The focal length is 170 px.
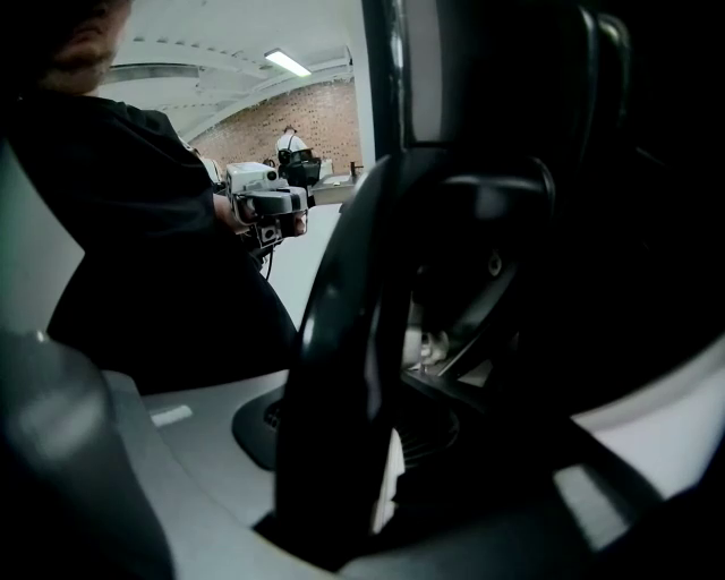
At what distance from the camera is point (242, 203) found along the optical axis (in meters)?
0.23

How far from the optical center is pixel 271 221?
279mm

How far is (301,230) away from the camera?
284mm

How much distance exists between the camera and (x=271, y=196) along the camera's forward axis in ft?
0.68

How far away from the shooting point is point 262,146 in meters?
2.81
